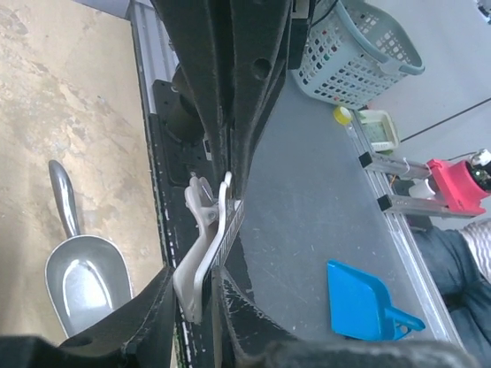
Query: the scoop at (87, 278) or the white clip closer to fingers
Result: My pick is the white clip.
